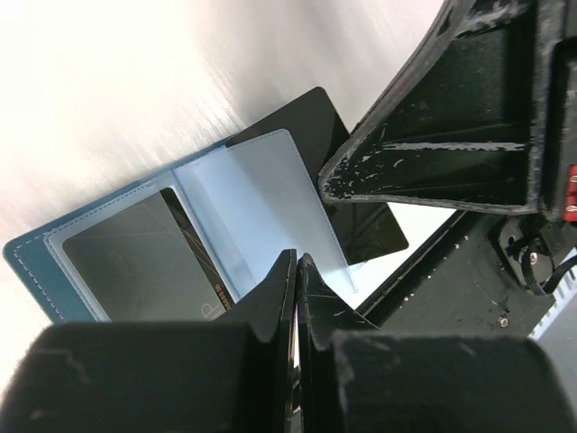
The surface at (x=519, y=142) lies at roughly 11.0cm from the camera.
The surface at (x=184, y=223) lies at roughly 17.2cm from the camera.
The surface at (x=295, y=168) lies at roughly 19.1cm from the camera.
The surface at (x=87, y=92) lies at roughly 16.0cm from the camera.
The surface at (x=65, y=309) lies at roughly 13.5cm from the camera.
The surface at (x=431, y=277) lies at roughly 24.8cm from the camera.
